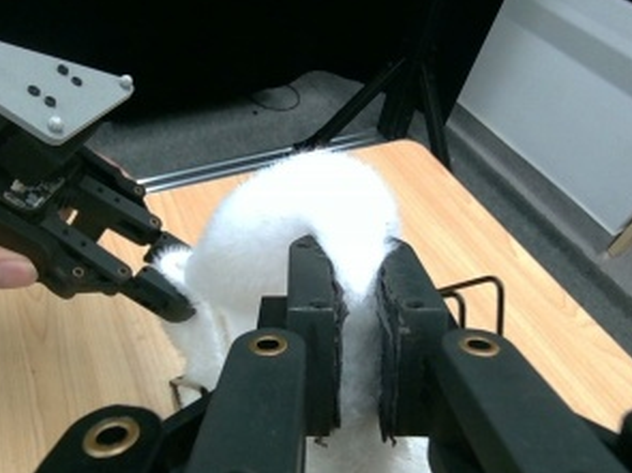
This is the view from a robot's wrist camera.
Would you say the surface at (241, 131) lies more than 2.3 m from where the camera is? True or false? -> False.
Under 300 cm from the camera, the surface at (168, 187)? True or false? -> True.
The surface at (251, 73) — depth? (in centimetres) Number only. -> 156.1
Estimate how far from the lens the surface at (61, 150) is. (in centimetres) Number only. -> 19.8
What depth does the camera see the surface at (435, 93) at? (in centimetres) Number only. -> 142.7
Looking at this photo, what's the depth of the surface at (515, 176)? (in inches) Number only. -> 61.4
